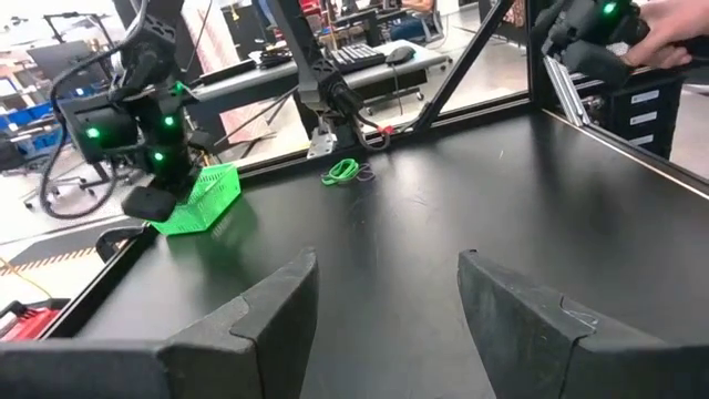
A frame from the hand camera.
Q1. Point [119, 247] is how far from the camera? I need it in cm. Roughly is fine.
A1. 60

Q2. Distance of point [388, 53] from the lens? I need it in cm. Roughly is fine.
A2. 109

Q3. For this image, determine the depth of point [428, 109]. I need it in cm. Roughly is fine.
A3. 67

